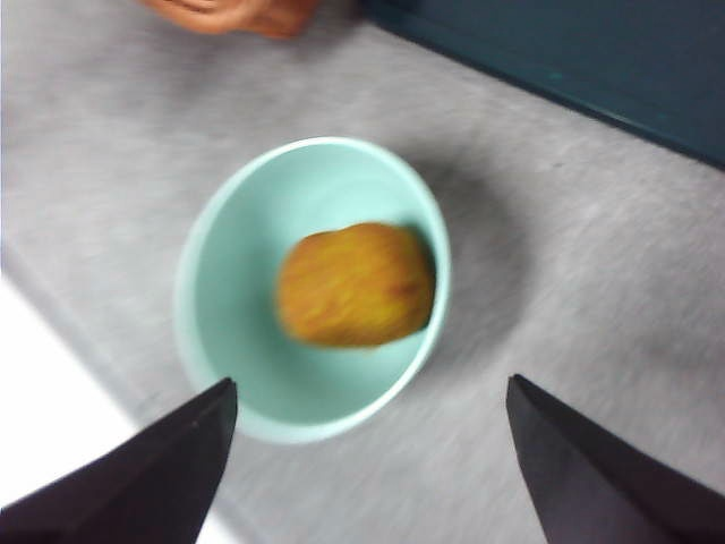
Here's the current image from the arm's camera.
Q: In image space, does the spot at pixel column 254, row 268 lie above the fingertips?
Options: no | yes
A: yes
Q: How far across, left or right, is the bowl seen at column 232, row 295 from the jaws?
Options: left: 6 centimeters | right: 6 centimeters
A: left: 6 centimeters
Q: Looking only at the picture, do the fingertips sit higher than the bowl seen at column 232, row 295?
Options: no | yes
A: no
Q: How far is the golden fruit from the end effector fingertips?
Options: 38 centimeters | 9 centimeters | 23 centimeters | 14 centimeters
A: 9 centimeters
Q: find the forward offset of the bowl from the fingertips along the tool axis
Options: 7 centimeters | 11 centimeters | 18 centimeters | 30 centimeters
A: 11 centimeters
